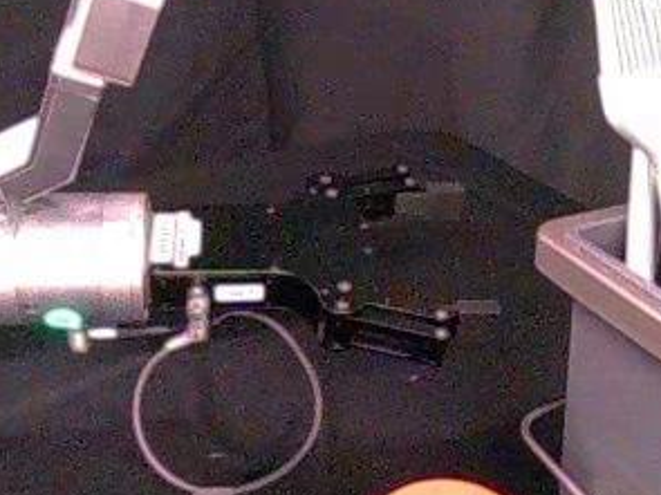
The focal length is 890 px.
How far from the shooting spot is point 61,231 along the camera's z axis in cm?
36.2

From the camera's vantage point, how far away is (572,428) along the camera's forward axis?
0.31m

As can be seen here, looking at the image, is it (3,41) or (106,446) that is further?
(3,41)

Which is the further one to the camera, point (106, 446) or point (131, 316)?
point (106, 446)

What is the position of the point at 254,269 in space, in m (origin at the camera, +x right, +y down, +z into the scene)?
(-0.032, 0.009, 0.377)

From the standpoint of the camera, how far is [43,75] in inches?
30.09

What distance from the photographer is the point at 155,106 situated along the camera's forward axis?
79.1cm

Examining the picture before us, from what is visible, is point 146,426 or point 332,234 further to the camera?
point 146,426

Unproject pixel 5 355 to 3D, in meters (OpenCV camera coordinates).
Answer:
(-0.192, 0.063, 0.531)

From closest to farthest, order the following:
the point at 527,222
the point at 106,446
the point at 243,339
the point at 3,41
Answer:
the point at 106,446 → the point at 243,339 → the point at 527,222 → the point at 3,41

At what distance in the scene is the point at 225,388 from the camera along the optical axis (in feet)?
1.61

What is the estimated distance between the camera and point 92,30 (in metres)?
0.28

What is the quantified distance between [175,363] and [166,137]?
344 mm

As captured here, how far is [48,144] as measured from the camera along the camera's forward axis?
0.33 metres

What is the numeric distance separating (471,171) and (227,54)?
0.24m

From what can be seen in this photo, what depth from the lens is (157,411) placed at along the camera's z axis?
475 mm

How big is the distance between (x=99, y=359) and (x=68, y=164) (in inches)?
8.40

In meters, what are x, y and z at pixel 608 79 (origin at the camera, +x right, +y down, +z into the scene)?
(0.081, -0.049, 0.253)

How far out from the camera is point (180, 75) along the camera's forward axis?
78.2 cm

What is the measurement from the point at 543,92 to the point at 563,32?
2.51 inches

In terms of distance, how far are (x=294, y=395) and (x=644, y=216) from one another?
252mm

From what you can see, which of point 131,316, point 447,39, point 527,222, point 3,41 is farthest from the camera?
point 447,39

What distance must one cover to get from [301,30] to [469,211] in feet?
0.79
